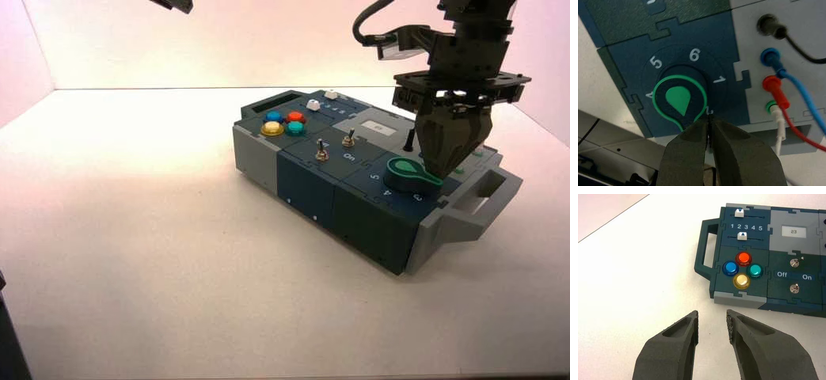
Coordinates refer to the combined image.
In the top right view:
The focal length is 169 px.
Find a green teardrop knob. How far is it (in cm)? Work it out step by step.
Position in the image: (679, 99)
Opposite edges: (660, 80), (703, 112)
Size in pixels = √((703 − 660)² + (112 − 80)²) = 54 px
Physical size ≈ 4.1 cm
Depth = focal length × physical size ÷ size in pixels = 169 × 4.1 ÷ 54 = 12.8 cm
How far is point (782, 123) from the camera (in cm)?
12.2
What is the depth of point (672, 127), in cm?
16.7
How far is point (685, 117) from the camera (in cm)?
13.5
